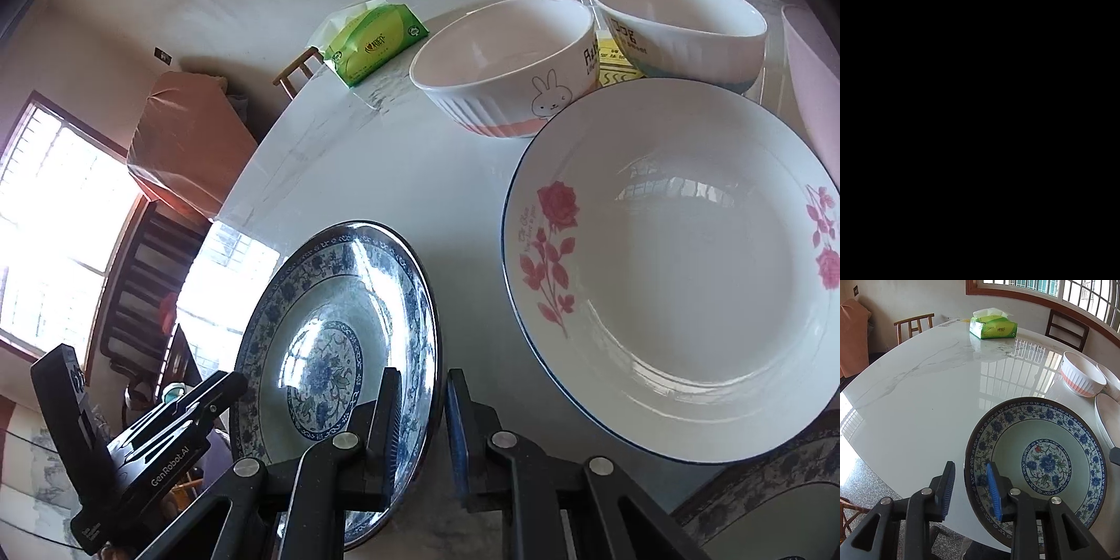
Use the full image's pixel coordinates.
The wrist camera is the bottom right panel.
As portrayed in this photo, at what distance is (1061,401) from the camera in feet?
0.735

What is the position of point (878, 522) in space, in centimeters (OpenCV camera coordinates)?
(-4.9, 5.0, 4.0)

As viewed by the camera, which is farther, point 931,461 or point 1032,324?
point 1032,324

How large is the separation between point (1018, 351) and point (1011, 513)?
1.229 feet

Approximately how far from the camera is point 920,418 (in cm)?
18.6

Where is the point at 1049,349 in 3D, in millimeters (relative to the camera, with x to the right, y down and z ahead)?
(241, -243, 386)

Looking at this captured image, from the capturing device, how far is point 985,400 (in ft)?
0.695

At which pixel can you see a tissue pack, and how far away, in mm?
(993, 326), 344 mm

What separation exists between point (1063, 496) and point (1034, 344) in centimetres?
44.7

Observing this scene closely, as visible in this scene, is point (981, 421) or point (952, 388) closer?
point (981, 421)

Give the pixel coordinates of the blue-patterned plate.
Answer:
[1040,466]

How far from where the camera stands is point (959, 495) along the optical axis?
0.425ft

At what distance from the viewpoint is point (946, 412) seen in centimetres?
19.5

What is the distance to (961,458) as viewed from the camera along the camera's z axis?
155 millimetres

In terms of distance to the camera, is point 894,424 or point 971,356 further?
point 971,356

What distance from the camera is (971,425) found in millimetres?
183

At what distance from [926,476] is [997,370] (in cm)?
22.9

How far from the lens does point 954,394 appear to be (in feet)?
0.714

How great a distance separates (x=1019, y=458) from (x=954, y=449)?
7.8 centimetres
